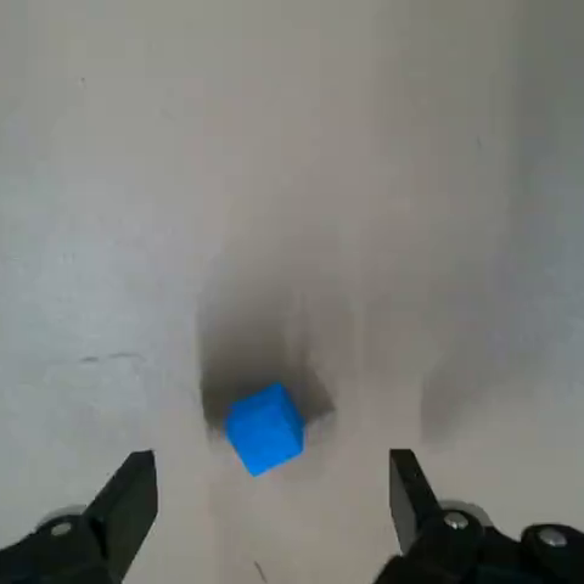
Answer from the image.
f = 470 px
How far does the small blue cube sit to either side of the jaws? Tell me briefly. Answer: 0.4 centimeters to the left, roughly.
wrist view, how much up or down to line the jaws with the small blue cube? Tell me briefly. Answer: I'd say 1.2 centimeters up.
